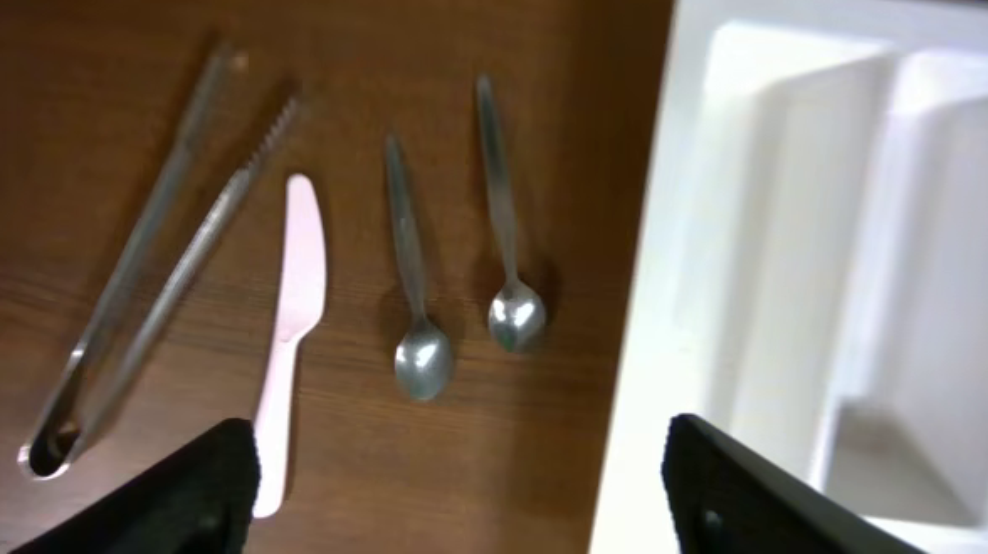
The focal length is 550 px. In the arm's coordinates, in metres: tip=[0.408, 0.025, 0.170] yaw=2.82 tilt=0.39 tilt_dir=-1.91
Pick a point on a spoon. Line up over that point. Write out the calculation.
Spoon: pixel (515, 319)
Going straight down, the gripper lands at: (461, 296)
Offset right in the image ≈ 0.026 m
Offset up in the image ≈ -0.011 m
Image right, in the arm's axes = (cos(yaw), sin(yaw)) = (cos(2.82), sin(2.82)) = (-0.949, 0.316)
Image up, in the arm's axes = (-sin(yaw), cos(yaw)) = (-0.316, -0.949)
Move = offset right × image right + offset up × image up = 0.026 × (-0.949, 0.316) + (-0.011) × (-0.316, -0.949) = (-0.021, 0.019) m
Goal = tip + move = (0.408, 0.025) + (-0.021, 0.019) = (0.387, 0.044) m
Length of the move = √((-0.021)² + 0.019²) = 0.028 m
Lined up before the move (within 0.02 m)? 0.028 ≥ 0.02, so no
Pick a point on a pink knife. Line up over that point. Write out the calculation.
Pink knife: pixel (301, 296)
Going straight down, the gripper lands at: (461, 296)
Offset right in the image ≈ -0.080 m
Offset up in the image ≈ 0.000 m
Image right, in the arm's axes = (cos(yaw), sin(yaw)) = (cos(2.82), sin(2.82)) = (-0.949, 0.316)
Image up, in the arm's axes = (-sin(yaw), cos(yaw)) = (-0.316, -0.949)
Move = offset right × image right + offset up × image up = -0.080 × (-0.949, 0.316) + 0.000 × (-0.316, -0.949) = (0.076, -0.025) m
Goal = tip + move = (0.408, 0.025) + (0.076, -0.025) = (0.484, 0.000) m
Length of the move = √(0.076² + (-0.025)²) = 0.080 m
Lined up before the move (within 0.02 m)? 0.080 ≥ 0.02, so no
